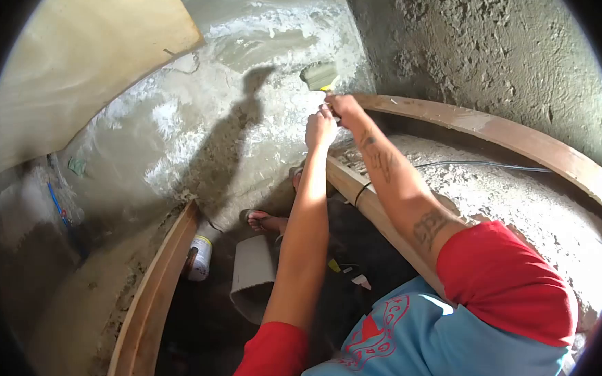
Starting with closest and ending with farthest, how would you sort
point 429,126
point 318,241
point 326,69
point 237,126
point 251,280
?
point 318,241 → point 326,69 → point 429,126 → point 251,280 → point 237,126

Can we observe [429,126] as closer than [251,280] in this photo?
Yes

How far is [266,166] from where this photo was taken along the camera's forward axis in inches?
40.58

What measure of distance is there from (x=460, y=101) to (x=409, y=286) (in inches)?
23.37

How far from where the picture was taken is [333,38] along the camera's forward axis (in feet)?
2.800

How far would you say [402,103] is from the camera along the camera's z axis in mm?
636

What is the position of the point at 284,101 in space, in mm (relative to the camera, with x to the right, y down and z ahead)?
(-76, -412, 946)

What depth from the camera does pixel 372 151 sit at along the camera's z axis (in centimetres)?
37.5

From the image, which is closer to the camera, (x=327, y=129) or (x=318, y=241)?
(x=318, y=241)

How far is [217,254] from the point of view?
1.115m

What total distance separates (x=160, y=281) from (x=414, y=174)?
0.705m

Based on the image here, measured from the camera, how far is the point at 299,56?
2.859ft

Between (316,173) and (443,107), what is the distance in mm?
443

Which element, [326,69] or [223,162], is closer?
[326,69]

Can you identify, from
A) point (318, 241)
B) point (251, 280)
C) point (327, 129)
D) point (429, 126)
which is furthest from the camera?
point (251, 280)

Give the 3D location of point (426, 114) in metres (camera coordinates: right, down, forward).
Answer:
(0.385, -0.227, 0.537)

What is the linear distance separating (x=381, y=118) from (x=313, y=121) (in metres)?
0.596

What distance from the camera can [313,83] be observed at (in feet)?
1.762

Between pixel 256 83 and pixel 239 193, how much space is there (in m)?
0.540

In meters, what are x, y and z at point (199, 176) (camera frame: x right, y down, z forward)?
(-0.504, -0.058, 0.966)

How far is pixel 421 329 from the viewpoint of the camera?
0.162 m

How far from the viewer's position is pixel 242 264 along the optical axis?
0.919 meters

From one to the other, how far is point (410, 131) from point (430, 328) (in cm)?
85.1
